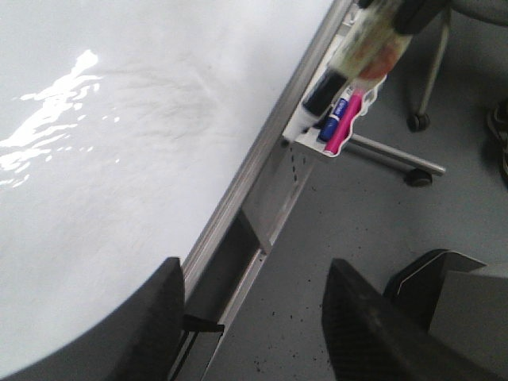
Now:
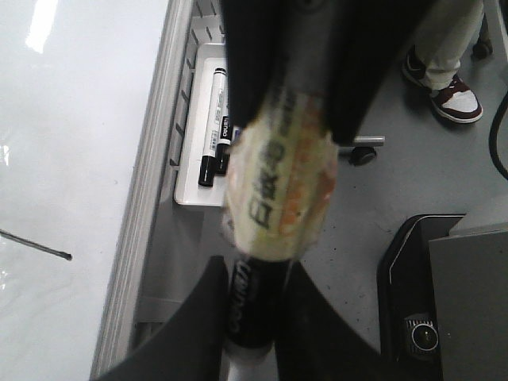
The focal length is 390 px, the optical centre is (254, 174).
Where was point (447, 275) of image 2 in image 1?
[452, 300]
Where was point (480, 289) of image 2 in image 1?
[477, 318]
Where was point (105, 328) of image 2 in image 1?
[239, 173]
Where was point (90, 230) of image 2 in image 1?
[252, 110]
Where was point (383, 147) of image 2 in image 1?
[441, 179]
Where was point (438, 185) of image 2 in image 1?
[476, 232]
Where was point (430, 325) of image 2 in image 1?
hidden
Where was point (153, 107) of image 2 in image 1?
[313, 51]
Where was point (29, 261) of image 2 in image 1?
[219, 111]
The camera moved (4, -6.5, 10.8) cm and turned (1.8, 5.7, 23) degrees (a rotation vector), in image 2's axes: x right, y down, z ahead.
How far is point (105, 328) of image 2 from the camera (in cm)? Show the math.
Match in image 1: (239, 173)
Lens distortion: small
Corrected for the turn = (239, 173) rotated by (-1.8, -5.7, -23) degrees = (204, 199)
Shift in y = 199 - 328 = -129 px
Pixels from centre = 199 - 174 = 25 px
Depth = (focal length × move down - pixels from centre × move ahead) / shift = (390 × (-6.5) - 25 × 10.8) / (-129) = (-2535 - 270) / (-129) = -2805 / (-129) = 21.7 cm
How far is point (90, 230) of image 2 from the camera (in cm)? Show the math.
Match in image 1: (252, 110)
Lens distortion: small
Corrected for the turn = (252, 110) rotated by (-1.8, -5.7, -23) degrees = (192, 135)
Shift in x = 192 - 90 = 102 px
Pixels from centre = 192 - 254 = -62 px
Depth = (focal length × move right - pixels from centre × move ahead) / shift = (390 × 4 - (-62) × 10.8) / 102 = (1560 - (-669.6)) / 102 = 2229.6 / 102 = 21.9 cm
